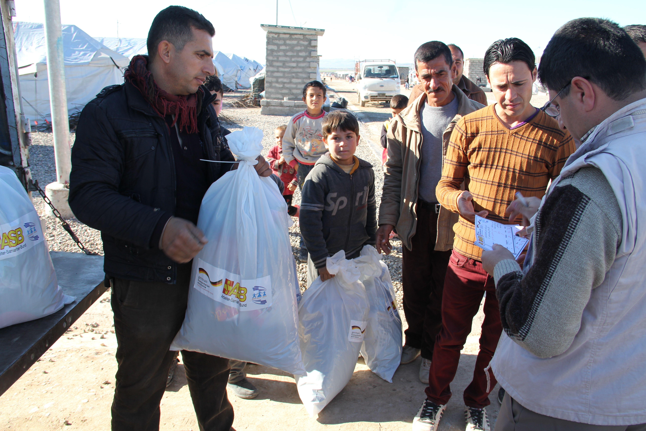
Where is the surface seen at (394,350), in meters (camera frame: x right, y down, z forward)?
(0.46, 0.87, 2.68)

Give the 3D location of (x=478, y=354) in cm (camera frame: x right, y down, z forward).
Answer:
(93, 83, 249)

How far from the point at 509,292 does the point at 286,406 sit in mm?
1717

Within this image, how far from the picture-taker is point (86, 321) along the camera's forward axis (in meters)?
3.17

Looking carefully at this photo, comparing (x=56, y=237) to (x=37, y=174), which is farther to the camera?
(x=37, y=174)

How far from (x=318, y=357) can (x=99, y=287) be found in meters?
1.26

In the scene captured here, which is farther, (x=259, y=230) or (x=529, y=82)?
(x=529, y=82)

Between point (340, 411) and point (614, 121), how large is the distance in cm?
201

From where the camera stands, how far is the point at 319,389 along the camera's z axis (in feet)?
7.46

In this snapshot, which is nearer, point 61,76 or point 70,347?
point 70,347

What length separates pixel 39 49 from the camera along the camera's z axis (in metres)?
13.5

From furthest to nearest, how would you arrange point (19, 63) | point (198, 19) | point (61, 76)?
point (19, 63) > point (61, 76) > point (198, 19)

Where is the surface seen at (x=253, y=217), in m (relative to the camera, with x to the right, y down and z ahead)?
(-0.29, 0.01, 1.69)

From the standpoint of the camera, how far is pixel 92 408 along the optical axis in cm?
231

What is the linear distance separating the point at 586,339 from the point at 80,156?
1.65 metres

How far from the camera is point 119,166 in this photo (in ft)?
4.93

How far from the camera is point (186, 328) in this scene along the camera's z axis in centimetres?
169

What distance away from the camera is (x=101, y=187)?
1438 mm

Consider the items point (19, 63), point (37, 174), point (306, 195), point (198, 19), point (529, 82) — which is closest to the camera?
point (198, 19)

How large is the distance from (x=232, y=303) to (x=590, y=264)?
3.97 ft

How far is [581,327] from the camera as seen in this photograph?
1.06 meters

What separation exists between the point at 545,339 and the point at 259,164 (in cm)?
131

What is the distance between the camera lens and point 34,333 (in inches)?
66.7
